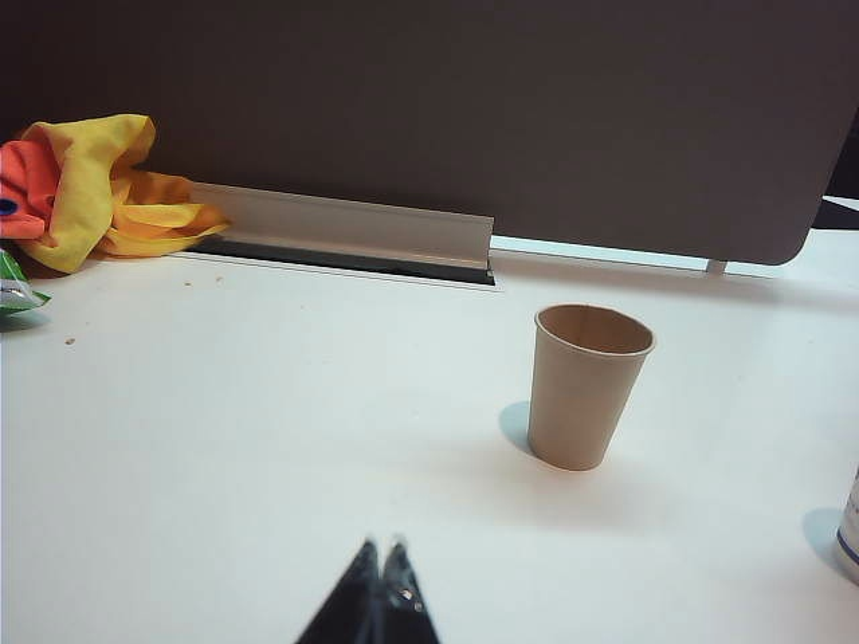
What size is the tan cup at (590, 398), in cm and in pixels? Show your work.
Real size ≈ 10.7 cm
Edges: (586, 468), (596, 308)
Size in pixels = √((596 - 586)² + (468 - 308)²) = 160 px
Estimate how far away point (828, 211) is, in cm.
131.3
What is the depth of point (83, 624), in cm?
26.1
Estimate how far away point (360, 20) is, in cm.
66.4
